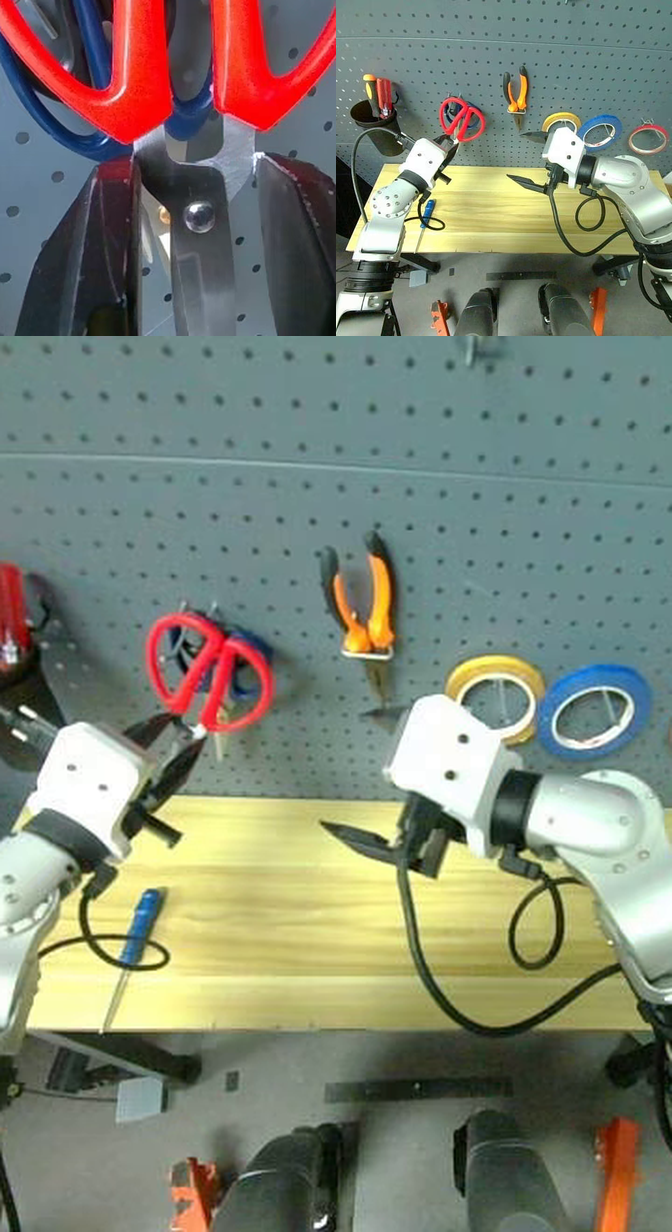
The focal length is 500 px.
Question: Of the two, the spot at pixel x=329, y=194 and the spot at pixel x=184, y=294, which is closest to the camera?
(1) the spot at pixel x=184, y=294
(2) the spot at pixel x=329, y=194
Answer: (2) the spot at pixel x=329, y=194

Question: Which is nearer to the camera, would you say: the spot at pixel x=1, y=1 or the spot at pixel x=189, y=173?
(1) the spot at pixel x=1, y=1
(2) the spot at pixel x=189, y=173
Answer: (1) the spot at pixel x=1, y=1

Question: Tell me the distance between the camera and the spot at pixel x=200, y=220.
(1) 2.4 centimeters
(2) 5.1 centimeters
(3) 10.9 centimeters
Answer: (3) 10.9 centimeters

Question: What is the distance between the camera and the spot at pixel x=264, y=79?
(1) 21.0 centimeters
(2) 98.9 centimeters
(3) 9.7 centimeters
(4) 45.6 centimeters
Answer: (3) 9.7 centimeters

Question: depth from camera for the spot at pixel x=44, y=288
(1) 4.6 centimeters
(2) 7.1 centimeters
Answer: (2) 7.1 centimeters

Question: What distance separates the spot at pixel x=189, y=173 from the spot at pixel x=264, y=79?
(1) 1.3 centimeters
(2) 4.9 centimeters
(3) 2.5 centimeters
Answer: (3) 2.5 centimeters

